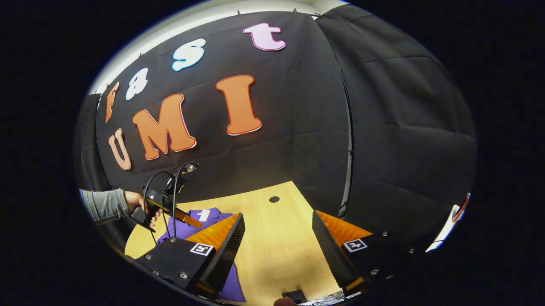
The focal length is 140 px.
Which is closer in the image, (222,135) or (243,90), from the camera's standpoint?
(243,90)

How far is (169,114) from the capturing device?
1.455 feet

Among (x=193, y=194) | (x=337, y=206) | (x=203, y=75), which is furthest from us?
(x=337, y=206)

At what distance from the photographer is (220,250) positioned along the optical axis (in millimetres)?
72

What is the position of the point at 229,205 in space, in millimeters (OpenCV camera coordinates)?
(-225, 283, 640)

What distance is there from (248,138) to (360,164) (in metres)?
0.595

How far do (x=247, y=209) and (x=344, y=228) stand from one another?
1.839 feet

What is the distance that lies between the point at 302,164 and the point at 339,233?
0.637m

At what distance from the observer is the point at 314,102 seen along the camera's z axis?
56.8 cm

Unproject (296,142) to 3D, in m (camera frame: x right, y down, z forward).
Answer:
(0.114, -0.079, 0.663)

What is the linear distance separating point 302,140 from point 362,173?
39.4 centimetres

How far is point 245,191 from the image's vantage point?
735 millimetres

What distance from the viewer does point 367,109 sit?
1.629 feet

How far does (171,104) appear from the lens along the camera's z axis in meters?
0.427

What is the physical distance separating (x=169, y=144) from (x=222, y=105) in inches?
12.92

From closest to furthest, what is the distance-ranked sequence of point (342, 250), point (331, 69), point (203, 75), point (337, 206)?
point (342, 250) < point (203, 75) < point (331, 69) < point (337, 206)

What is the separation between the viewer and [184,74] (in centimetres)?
38.7

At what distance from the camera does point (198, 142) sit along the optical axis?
0.543 m

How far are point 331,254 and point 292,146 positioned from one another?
61.2 centimetres

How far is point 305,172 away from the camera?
0.740m

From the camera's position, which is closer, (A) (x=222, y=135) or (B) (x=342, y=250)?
(B) (x=342, y=250)

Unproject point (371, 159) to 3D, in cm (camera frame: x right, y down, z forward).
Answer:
(49.3, 1.4, 55.6)

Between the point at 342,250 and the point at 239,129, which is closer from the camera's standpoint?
the point at 342,250
